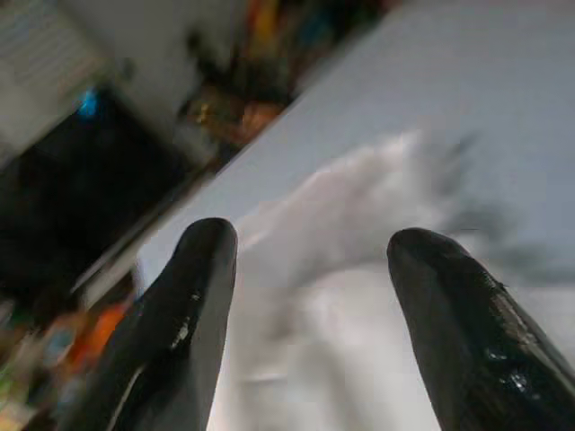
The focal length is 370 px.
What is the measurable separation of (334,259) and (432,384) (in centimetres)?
26.4

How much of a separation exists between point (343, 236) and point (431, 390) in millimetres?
281

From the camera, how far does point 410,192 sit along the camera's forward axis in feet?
1.139

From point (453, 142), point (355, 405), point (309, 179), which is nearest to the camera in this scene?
point (355, 405)

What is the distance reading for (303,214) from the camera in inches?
16.91

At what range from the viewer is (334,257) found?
342 mm

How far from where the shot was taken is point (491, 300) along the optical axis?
0.065 m

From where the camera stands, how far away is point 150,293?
6.7cm

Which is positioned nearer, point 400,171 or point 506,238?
point 506,238

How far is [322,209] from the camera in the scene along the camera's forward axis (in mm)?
413

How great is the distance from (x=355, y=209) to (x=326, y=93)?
0.443 m

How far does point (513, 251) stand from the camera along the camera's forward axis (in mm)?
241

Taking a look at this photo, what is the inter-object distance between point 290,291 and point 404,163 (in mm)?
180

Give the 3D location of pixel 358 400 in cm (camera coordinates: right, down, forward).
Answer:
(4.1, 11.5, 22.7)

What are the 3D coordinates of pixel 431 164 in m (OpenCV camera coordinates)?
(0.138, -0.049, 0.359)

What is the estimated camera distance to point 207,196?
70.4 cm

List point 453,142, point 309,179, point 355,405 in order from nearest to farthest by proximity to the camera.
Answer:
point 355,405 → point 453,142 → point 309,179

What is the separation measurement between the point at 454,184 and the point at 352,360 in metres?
0.177

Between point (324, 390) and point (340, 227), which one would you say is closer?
point (324, 390)

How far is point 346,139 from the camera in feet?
1.672

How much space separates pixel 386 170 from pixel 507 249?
0.567ft

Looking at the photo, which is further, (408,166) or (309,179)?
(309,179)

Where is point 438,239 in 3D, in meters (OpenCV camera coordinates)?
(0.036, 0.006, 0.090)
